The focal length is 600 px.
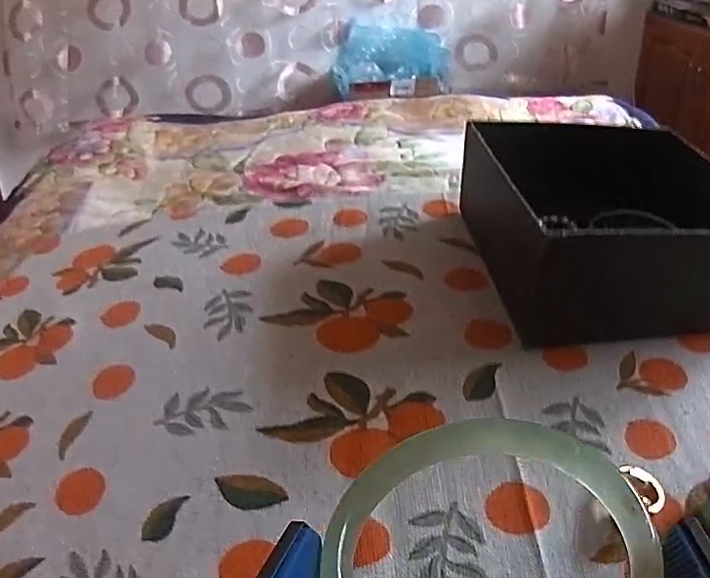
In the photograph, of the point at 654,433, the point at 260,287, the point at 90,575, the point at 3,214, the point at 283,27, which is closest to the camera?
the point at 90,575

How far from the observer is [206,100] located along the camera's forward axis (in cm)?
199.4

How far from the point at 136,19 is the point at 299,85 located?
637 mm

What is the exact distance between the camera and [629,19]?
1.942m

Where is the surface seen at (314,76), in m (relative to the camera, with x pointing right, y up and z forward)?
(-0.166, 0.736, 2.009)

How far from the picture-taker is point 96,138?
49.55 inches

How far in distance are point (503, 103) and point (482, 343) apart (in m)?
1.276

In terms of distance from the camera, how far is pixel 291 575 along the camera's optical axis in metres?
0.094

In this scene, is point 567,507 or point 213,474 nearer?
point 567,507

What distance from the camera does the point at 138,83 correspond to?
75.51 inches

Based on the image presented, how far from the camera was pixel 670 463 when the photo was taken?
0.614ft

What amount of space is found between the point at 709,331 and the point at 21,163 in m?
2.296

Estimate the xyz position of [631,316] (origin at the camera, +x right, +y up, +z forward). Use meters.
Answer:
(0.116, -0.010, 0.235)

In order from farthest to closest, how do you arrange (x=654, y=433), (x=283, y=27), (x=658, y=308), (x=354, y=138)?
(x=283, y=27)
(x=354, y=138)
(x=658, y=308)
(x=654, y=433)

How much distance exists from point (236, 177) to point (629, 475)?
1.054 metres

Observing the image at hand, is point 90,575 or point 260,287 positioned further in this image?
point 260,287

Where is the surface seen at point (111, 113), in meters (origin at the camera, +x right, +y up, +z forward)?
(-0.884, 0.630, 1.958)

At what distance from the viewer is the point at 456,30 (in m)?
1.966

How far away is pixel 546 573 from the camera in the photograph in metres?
0.158

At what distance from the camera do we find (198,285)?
11.66 inches

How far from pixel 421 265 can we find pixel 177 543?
17.8 cm

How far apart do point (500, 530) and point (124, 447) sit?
141 mm

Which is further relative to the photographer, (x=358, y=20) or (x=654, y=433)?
(x=358, y=20)
